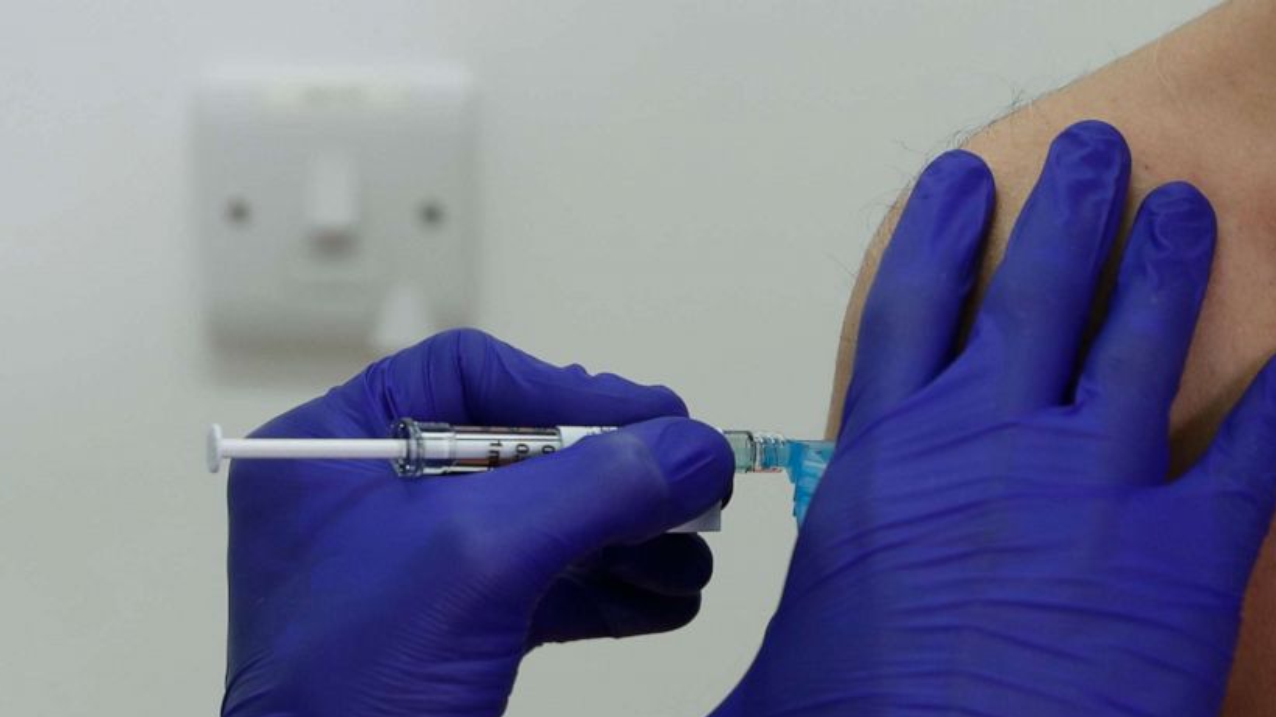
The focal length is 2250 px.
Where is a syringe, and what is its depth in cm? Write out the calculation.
Position in the image: (515, 447)
Opposite edges: (212, 442), (828, 456)
Span in the image = sqrt((828 - 212)^2 + (456 - 442)^2) = 616 px
True span ≈ 14.0 cm
Depth = focal length * true span / span in the image = 2250 * 14.0 / 616 = 51.1 cm
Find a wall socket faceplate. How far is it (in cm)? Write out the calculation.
Position in the image: (335, 204)
Opposite edges: (254, 347), (416, 67)
Span in the image = sqrt((416 - 254)^2 + (347 - 67)^2) = 323 px
True span ≈ 9.6 cm
Depth = focal length * true span / span in the image = 2250 * 9.6 / 323 = 66.9 cm
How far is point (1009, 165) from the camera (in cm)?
50.6
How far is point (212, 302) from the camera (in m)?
0.68
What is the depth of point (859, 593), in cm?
47.2
